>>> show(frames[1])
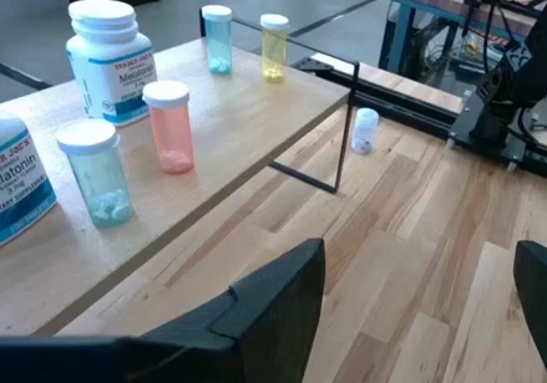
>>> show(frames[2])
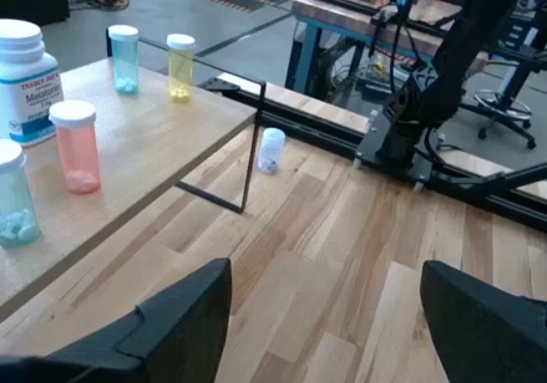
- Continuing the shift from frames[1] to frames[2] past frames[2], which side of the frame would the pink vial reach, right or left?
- left
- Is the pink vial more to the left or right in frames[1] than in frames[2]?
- right
